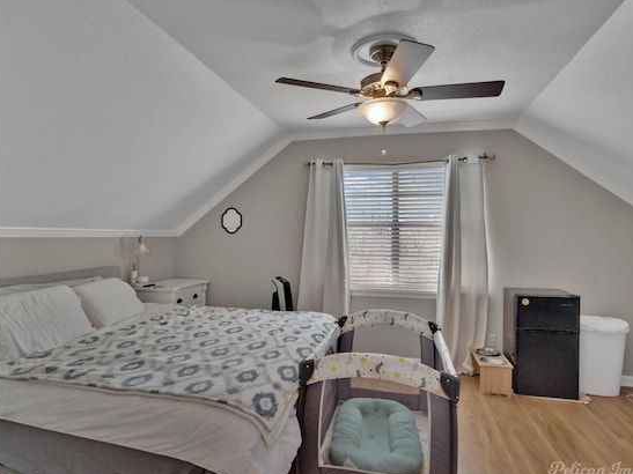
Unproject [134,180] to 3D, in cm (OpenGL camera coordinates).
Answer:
(-145, 45, -289)

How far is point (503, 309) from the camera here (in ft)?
11.3

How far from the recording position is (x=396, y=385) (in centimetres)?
314

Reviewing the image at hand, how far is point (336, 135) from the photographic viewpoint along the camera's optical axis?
12.5 ft

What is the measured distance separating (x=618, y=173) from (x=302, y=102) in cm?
259

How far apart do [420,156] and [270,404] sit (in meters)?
2.86

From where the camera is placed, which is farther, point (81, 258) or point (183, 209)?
point (183, 209)

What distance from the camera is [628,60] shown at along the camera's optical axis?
189 centimetres

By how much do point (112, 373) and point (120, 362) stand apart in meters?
0.16

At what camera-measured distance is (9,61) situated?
155cm

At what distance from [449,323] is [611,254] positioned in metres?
1.49

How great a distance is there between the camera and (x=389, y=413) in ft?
6.75

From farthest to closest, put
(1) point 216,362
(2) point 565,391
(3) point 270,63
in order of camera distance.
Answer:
1. (2) point 565,391
2. (3) point 270,63
3. (1) point 216,362

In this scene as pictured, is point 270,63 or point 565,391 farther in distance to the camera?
point 565,391

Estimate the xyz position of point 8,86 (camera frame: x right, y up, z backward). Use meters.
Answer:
(-1.39, 0.68, -1.63)

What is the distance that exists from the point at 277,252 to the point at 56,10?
2805mm

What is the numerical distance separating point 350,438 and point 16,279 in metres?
2.43

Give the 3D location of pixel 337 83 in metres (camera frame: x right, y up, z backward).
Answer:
(0.14, 1.06, -2.54)

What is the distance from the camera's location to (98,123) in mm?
2124

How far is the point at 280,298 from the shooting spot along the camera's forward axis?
3519 mm

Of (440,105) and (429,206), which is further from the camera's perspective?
(429,206)

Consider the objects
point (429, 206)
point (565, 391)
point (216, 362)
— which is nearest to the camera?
point (216, 362)

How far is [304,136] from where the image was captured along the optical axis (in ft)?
12.7
